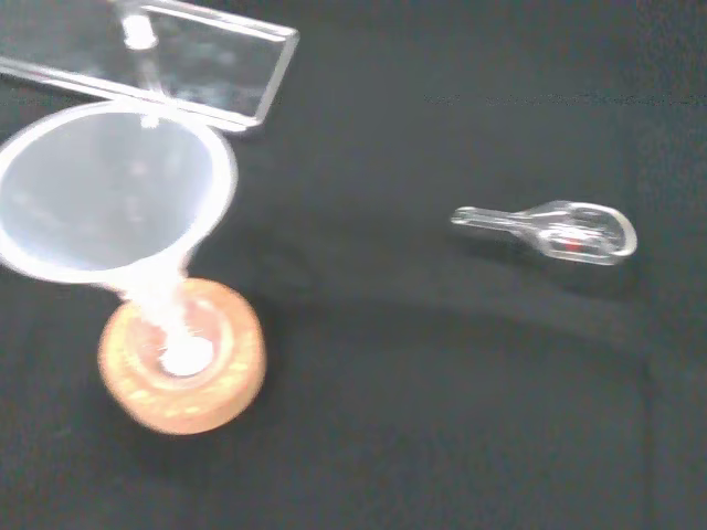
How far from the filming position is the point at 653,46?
0.52 metres

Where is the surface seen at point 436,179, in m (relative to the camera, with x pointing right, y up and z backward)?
(0.053, 0.058, -0.448)

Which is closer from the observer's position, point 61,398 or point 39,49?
point 61,398

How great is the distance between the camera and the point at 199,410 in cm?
33.5

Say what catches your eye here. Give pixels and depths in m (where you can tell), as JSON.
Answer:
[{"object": "cork ring", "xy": [182, 370]}, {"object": "rack", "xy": [166, 66], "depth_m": 0.479}]

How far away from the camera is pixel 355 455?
35.5 centimetres

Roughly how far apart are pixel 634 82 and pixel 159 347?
15.26 inches

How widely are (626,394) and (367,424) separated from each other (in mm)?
147

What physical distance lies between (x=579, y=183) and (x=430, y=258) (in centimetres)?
12.1

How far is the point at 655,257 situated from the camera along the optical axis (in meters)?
0.43

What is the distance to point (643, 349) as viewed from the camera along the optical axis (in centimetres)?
39.6

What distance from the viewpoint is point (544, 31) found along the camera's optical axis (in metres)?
0.52

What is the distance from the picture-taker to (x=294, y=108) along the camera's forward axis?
18.53 inches

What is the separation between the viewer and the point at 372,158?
453 millimetres

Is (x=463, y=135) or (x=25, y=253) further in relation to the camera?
(x=463, y=135)

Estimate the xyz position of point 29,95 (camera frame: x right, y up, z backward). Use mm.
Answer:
(-221, 116, -461)

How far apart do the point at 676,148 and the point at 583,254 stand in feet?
0.40

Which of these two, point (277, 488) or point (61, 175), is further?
point (277, 488)
